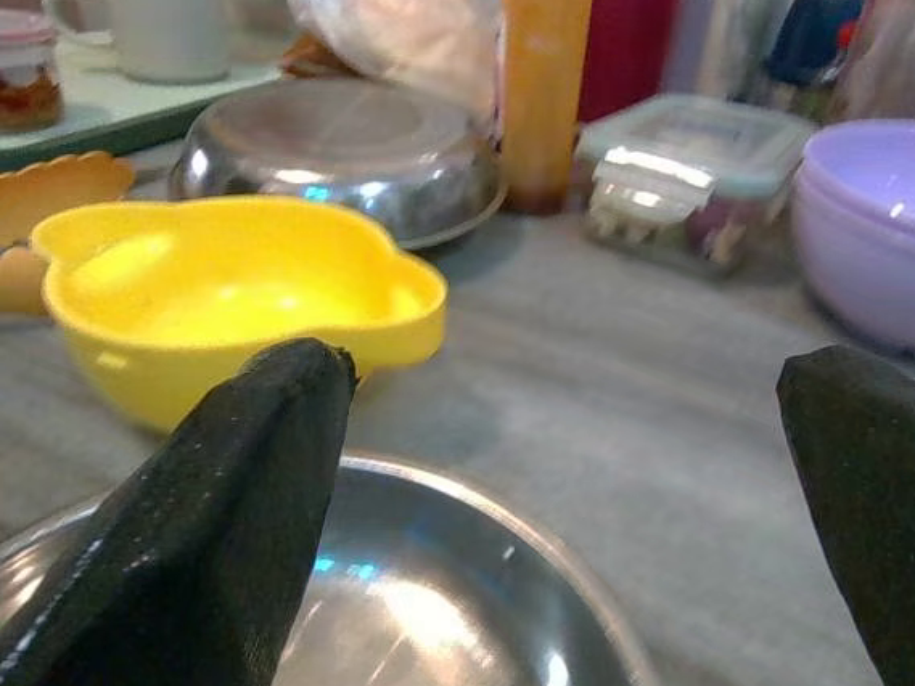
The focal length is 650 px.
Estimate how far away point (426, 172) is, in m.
0.311
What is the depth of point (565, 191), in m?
0.394
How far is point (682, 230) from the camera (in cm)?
33.7
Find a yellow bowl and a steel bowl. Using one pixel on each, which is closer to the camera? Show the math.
Yellow bowl: at (225, 298), depth ~ 26.6 cm
Steel bowl: at (434, 611), depth ~ 15.1 cm
Comparison: 15.1 < 26.6
Closer: steel bowl
